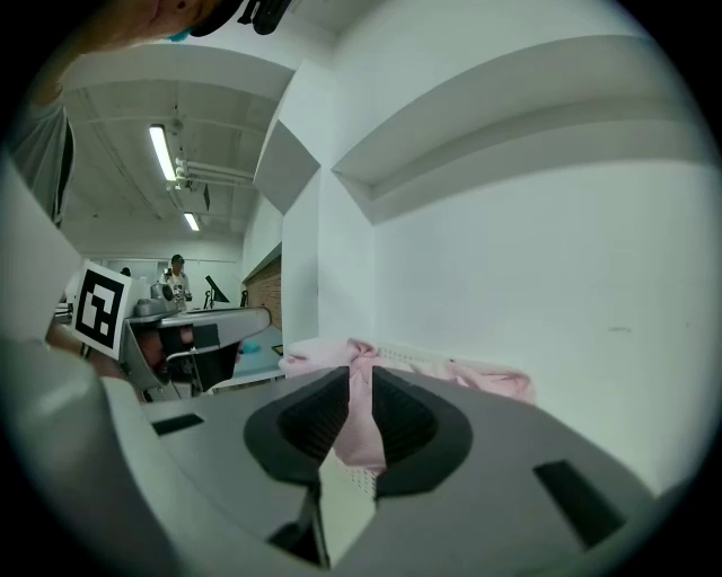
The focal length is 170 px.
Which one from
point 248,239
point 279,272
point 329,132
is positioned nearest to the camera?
point 329,132

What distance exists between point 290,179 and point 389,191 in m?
0.351

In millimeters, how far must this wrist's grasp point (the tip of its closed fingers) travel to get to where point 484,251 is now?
341

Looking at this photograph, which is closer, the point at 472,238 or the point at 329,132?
the point at 472,238

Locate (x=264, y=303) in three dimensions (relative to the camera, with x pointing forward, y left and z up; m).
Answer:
(2.091, 1.266, -0.229)

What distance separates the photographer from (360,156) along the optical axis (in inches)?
15.31

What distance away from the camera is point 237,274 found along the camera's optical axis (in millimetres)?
4872

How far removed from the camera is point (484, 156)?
10.53 inches

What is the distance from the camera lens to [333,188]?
45.1 cm

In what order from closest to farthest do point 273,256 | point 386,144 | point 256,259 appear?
point 386,144, point 273,256, point 256,259

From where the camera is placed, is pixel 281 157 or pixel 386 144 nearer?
pixel 386 144

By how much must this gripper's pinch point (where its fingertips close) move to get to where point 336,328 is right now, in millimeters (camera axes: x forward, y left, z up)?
(333, 54, -58)

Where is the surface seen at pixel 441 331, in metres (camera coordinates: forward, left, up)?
(0.364, -0.188, -0.105)

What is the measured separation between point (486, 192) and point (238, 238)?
21.181 feet

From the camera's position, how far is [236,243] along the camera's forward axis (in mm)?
4830

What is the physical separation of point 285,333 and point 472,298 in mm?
656

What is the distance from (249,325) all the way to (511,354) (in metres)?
0.418

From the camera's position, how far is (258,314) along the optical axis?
0.521 feet

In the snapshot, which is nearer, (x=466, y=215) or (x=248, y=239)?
(x=466, y=215)

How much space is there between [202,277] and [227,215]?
2232mm

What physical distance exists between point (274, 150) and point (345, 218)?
349 mm

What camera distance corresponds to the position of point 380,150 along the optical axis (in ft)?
1.208

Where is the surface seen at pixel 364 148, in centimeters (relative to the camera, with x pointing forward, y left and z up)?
(35.9, -1.2, 34.7)

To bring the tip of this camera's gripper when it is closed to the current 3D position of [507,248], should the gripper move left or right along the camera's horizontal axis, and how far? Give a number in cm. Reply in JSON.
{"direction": "right", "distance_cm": 28.6}

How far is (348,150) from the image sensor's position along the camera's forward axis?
1.219ft

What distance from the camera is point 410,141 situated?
33.1cm

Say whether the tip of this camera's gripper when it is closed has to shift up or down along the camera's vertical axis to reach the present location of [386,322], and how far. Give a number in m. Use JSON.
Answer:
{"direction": "down", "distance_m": 0.054}
